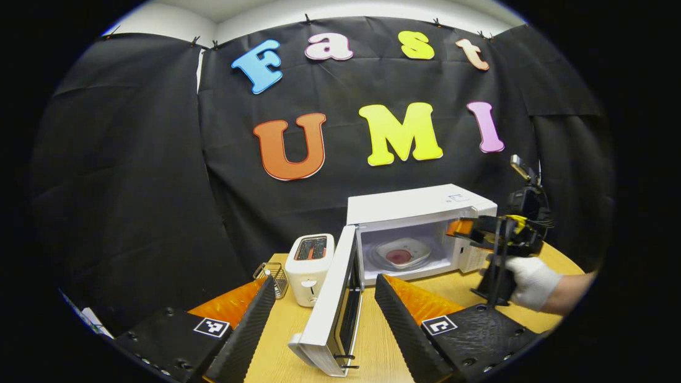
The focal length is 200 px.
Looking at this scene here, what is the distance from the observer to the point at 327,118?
0.796 metres

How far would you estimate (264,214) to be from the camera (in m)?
0.818

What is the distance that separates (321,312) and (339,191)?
0.655m

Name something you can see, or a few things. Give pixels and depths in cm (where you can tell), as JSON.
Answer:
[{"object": "white toaster", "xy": [309, 268], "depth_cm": 42.7}, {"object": "microwave oven", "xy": [424, 228], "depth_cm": 64.0}, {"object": "wooden table", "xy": [380, 365]}]

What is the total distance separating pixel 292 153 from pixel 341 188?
0.863 feet

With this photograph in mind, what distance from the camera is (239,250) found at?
845mm

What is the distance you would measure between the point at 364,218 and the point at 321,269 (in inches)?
6.88

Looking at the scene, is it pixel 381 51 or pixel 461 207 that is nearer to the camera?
pixel 461 207

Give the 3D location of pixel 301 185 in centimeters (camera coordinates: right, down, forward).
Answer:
(-16.3, -2.8, 81.6)

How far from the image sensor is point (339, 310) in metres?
0.215

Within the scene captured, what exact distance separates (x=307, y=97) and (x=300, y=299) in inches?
34.00

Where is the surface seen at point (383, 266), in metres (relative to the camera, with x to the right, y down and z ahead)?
(0.138, 0.262, 0.566)

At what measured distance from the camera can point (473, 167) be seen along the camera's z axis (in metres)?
0.792

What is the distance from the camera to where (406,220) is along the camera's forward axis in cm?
44.6

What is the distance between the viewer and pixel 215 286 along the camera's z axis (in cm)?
66.9

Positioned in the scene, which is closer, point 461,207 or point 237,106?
point 461,207

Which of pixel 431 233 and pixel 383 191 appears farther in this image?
pixel 383 191

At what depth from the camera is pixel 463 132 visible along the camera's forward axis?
778mm
